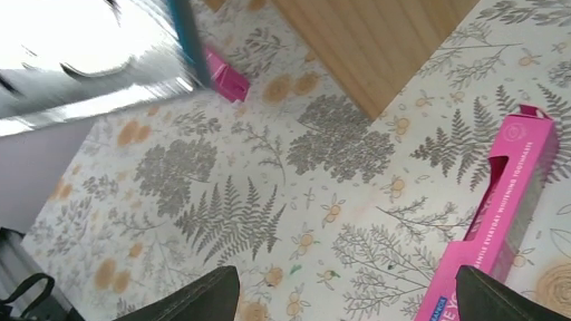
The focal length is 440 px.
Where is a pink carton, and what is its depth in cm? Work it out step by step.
Pixel: (523, 148)
Opposite edges: (473, 220), (521, 241)
Apparent size = √((521 − 473)² + (241 − 220)²) = 52 px
Physical size ≈ 3.4 cm
Distance from the camera = focal length × physical size / apparent size = 440 × 3.4 / 52 = 28.8 cm
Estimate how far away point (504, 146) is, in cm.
28.5
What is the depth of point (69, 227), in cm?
61.5
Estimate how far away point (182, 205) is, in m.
0.498
